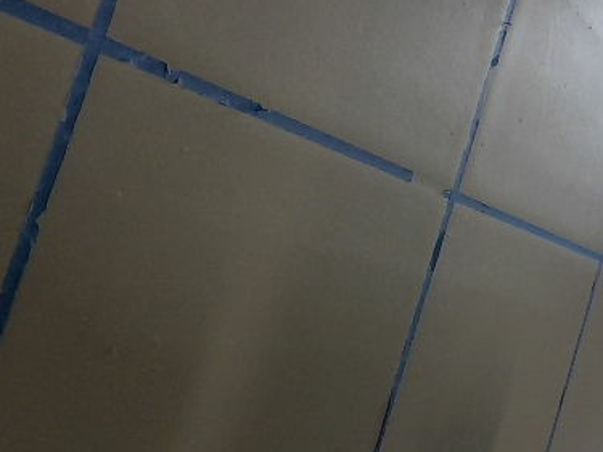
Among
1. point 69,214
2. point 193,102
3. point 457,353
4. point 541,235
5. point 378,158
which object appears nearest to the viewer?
point 69,214

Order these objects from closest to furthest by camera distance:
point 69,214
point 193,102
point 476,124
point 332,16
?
1. point 69,214
2. point 193,102
3. point 332,16
4. point 476,124

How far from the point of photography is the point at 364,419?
68.1 centimetres

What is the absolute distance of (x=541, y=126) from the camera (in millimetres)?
797

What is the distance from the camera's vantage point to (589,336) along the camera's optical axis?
3.369ft

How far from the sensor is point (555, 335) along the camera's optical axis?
94.5 cm

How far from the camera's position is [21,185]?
0.407 m

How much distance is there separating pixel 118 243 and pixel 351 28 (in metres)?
0.237

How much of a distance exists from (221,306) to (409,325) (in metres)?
0.236

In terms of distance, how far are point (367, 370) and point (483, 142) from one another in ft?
0.810

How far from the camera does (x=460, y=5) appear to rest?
0.645 m

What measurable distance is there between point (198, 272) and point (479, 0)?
1.200ft

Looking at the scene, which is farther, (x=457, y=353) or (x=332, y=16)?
(x=457, y=353)

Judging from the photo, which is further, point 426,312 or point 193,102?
point 426,312

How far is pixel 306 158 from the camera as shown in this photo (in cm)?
55.2

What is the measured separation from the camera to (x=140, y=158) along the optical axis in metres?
0.453

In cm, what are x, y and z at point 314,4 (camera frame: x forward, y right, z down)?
(52.1, 0.9, -15.7)

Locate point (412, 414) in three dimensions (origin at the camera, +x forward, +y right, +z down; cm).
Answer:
(73.8, 10.9, 18.3)

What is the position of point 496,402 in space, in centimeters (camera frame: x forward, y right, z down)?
(86.6, 22.5, 20.4)

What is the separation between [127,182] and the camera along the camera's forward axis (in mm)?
451

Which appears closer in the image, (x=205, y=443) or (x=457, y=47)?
(x=205, y=443)

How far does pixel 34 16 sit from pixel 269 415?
13.49 inches

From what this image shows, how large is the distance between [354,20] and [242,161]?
14.4 cm
